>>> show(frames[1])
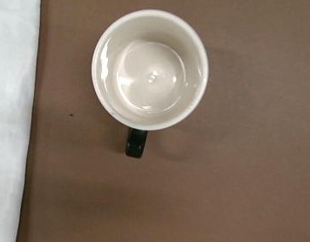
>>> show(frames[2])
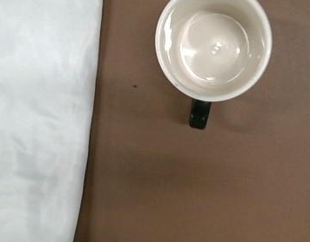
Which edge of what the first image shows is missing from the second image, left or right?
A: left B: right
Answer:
B: right
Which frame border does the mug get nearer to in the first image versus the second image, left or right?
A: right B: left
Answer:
B: left
